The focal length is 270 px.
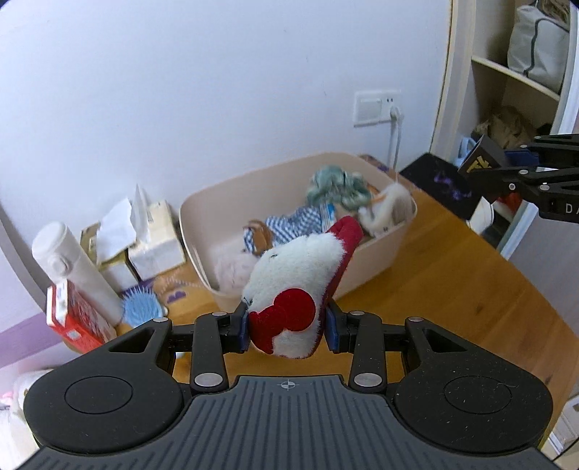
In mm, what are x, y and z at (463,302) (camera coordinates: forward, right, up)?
(395, 285, -78)

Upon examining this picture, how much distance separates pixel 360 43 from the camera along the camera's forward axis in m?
0.471

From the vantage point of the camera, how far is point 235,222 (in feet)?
1.476

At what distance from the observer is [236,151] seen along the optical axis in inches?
20.34

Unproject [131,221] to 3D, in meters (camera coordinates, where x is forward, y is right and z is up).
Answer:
(0.354, -0.246, 0.052)

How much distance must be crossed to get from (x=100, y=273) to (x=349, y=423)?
1.354 feet

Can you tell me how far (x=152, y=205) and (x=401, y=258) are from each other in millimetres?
463

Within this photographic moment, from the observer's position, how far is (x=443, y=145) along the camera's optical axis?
2.910 feet

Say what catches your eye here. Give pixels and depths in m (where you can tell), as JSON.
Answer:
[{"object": "green plush toy", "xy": [337, 186], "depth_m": 0.349}, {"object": "red carton", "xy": [72, 318], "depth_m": 0.237}, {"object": "blue hairbrush", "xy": [141, 307], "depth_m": 0.362}, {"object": "beige bin", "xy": [384, 250]}, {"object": "blue checked cloth", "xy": [293, 224], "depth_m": 0.418}, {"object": "wall socket", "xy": [376, 109], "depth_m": 0.627}]

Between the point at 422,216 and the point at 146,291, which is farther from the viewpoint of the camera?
the point at 422,216

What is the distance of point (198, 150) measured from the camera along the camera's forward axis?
47.0cm

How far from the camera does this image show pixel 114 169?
0.396 m

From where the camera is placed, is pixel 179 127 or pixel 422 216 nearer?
pixel 179 127

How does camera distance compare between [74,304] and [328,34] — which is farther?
[328,34]

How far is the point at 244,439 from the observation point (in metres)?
0.047

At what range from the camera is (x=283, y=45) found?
405 mm

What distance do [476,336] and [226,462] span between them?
0.445 metres

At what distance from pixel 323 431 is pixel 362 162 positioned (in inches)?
17.41
